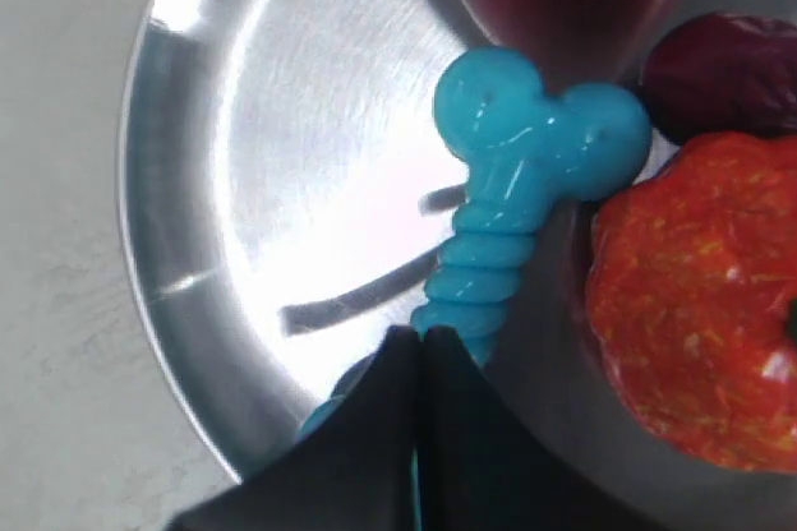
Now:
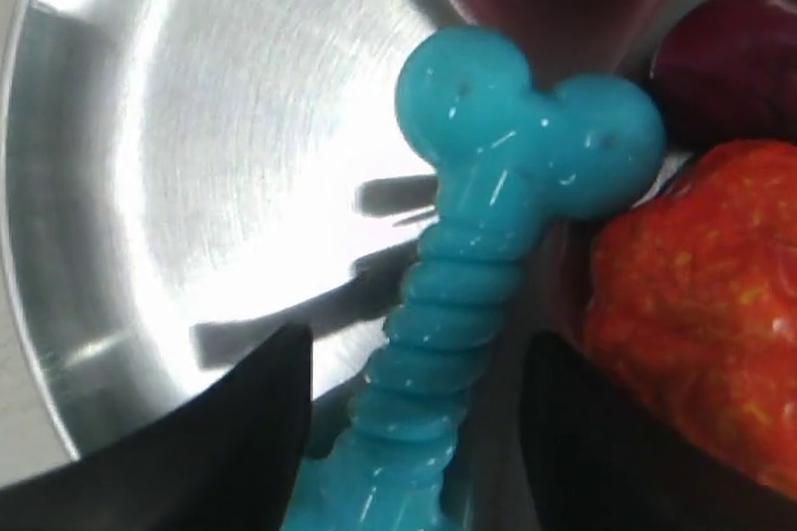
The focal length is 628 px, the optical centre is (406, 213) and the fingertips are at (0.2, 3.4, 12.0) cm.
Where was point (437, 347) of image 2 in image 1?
[467, 300]
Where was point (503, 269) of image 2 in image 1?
[521, 239]
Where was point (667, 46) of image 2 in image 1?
[652, 59]
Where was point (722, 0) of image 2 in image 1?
[696, 21]
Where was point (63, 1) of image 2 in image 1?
[174, 23]
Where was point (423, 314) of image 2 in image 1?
[456, 275]
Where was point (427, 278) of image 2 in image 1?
[459, 246]
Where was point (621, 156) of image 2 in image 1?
[615, 147]
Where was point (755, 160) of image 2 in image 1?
[718, 147]
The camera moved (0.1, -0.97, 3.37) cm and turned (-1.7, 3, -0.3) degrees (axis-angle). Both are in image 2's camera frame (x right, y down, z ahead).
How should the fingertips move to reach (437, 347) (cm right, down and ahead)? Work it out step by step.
Same point in image 1: (467, 300)
Lens distortion: small
Corrected for the turn = (467, 300) rotated by (1.7, -3, 0.3) degrees = (433, 281)
Shift in y = 281 − 347 = -66 px
Pixels from centre = 281 − 213 = 68 px
Depth = (focal length × move down − pixels from centre × move ahead) ÷ shift = (628 × (-0.97) − 68 × 3.37) ÷ (-66) = (-609.16 − 229.16) ÷ (-66) = -838.32 ÷ (-66) = 12.7 cm
Right of the camera = (x − centre x) × depth ÷ focal length = (437 − 406) × 12.7 ÷ 628 = 0.6 cm
Down from the camera = (y − centre y) × depth ÷ focal length = (347 − 213) × 12.7 ÷ 628 = 2.7 cm
From the fingertips = (right, down, depth) − fingertips = (0.6, 2.7, 12.7) − (0.2, 3.4, 12.0) = (0.4, -0.7, 0.7) cm
Between the fingers? maybe
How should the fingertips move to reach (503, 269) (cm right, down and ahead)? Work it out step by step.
Same point in image 1: (521, 239)
Lens distortion: small
Corrected for the turn = (521, 239) rotated by (1.7, -3, 0.3) degrees = (487, 221)
Shift in y = 221 − 269 = -48 px
Pixels from centre = 221 − 213 = 8 px
Depth = (focal length × move down − pixels from centre × move ahead) ÷ shift = (628 × (-0.97) − 8 × 3.37) ÷ (-48) = (-609.16 − 26.96) ÷ (-48) = -636.12 ÷ (-48) = 13.3 cm
Right of the camera = (x − centre x) × depth ÷ focal length = (503 − 406) × 13.3 ÷ 628 = 2.1 cm
Down from the camera = (y − centre y) × depth ÷ focal length = (269 − 213) × 13.3 ÷ 628 = 1.2 cm
From the fingertips = (right, down, depth) − fingertips = (2.1, 1.2, 13.3) − (0.2, 3.4, 12.0) = (1.9, -2.2, 1.3) cm
Between the fingers? no
